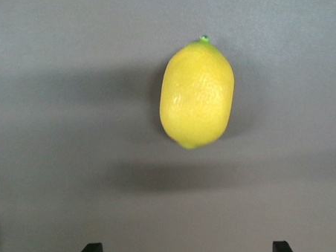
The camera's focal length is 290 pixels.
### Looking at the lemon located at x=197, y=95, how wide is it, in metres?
Roughly 0.056 metres.

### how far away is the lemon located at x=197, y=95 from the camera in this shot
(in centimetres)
Somewhere near 21.2 centimetres.

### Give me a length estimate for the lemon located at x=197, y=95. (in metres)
Estimated 0.099 metres.

